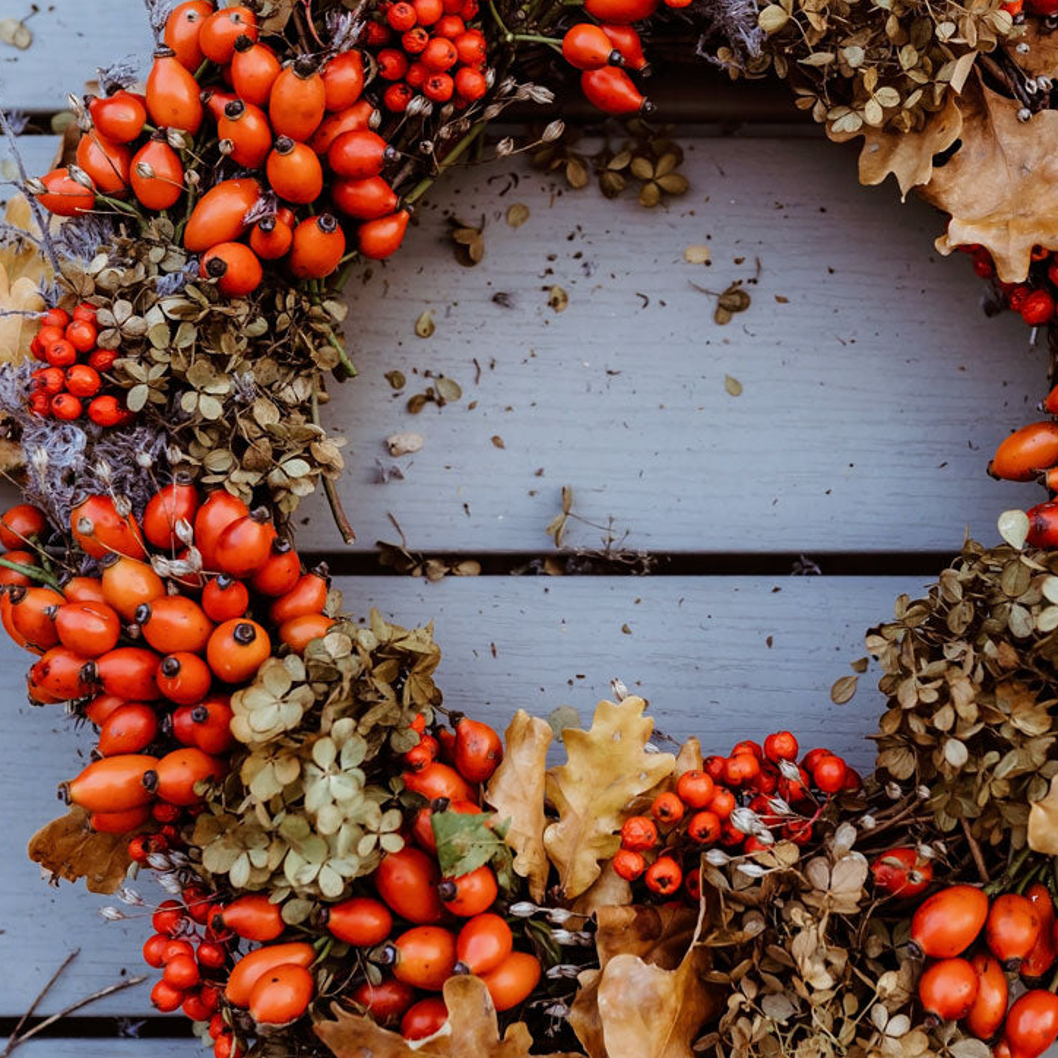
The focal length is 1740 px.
Operator: In three-dimensional space, how far apart are the berry cluster at column 1017, row 957 and the cluster of small red berries at column 729, row 810? Measure in cm. Roughly is fine. Digits only.
Robot: 9
Operator: How long is the cluster of small red berries at column 729, row 810? Measure in cm. Roughly is fine. Digits only.
Robot: 7
Operator: How much distance separates the camera from the cluster of small red berries at column 729, row 810? Measure in cm. Roughly is fine. Digits only.
Robot: 50
